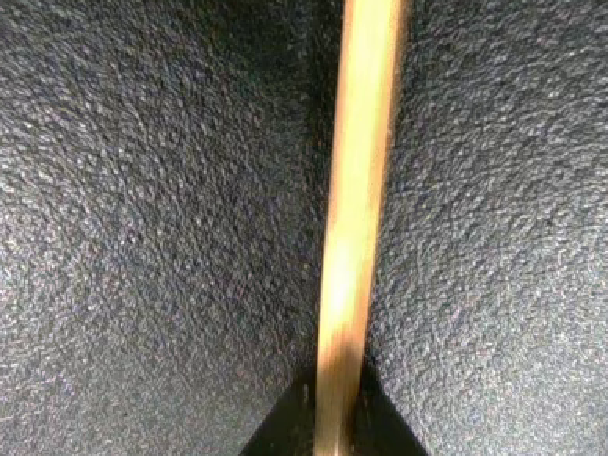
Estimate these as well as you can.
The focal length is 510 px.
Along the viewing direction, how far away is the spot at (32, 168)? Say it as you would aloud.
eight centimetres
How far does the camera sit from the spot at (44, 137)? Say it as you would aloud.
eight centimetres
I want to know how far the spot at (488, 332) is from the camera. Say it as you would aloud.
nine centimetres
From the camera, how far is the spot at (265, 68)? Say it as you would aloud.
seven centimetres
